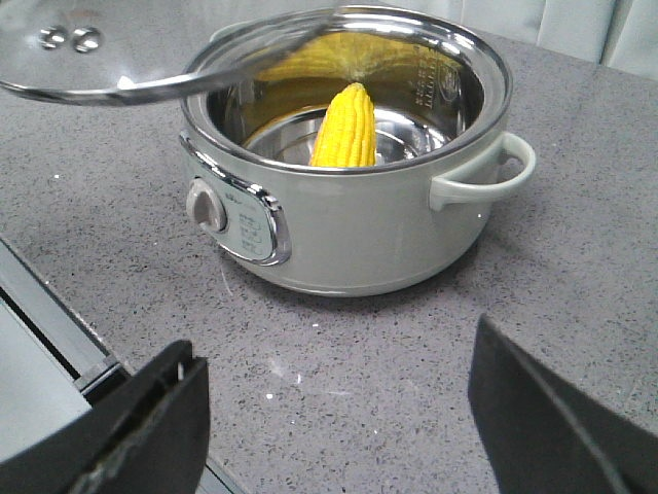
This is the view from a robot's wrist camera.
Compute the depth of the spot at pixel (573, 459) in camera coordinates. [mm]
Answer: around 71 millimetres
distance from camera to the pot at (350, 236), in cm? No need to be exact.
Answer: around 32 centimetres
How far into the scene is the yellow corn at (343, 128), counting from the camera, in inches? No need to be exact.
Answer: around 16 inches
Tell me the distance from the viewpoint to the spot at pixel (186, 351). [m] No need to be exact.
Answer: around 0.11 metres
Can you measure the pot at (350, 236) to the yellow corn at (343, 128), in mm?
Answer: around 117 millimetres
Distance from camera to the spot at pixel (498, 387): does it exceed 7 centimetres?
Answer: yes
